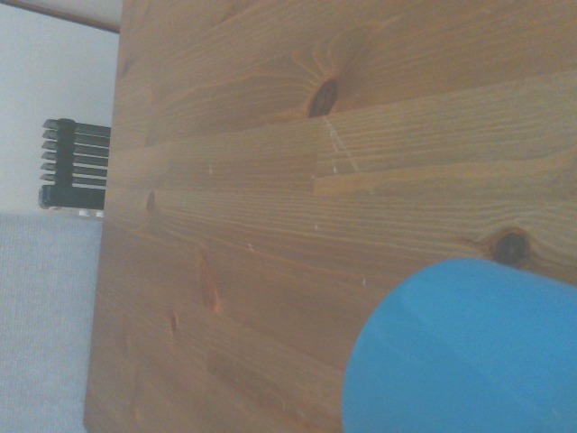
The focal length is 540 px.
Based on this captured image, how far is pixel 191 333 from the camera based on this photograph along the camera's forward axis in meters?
0.449

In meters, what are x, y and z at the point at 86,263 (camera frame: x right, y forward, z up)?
(-0.260, 0.714, -0.053)

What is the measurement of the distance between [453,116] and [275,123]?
5.86 inches

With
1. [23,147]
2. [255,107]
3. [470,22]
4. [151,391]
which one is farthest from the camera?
[23,147]

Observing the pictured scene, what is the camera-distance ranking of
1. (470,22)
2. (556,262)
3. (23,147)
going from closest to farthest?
(556,262), (470,22), (23,147)

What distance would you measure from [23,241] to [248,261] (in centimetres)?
41.6

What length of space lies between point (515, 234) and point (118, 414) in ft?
1.679

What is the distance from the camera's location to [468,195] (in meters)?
0.224

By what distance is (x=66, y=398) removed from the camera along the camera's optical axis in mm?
718

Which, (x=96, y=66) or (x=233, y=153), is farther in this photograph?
(x=96, y=66)

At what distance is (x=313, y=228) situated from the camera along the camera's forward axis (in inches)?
12.36

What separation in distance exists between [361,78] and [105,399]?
0.509 meters

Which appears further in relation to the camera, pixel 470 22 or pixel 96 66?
pixel 96 66

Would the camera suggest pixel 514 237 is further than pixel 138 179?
No

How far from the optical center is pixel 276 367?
337 mm

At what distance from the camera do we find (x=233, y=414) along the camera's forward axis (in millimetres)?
380

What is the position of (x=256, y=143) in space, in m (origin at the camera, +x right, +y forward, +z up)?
(-0.020, 0.378, 0.055)

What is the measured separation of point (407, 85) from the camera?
25.8 centimetres

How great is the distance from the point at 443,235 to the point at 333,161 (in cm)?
9.0

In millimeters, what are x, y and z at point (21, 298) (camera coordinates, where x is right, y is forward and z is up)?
(-326, 678, -93)

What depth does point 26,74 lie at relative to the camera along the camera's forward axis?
1475 millimetres

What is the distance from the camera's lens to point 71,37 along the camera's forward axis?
1.516 meters

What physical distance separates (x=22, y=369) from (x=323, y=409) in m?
0.534
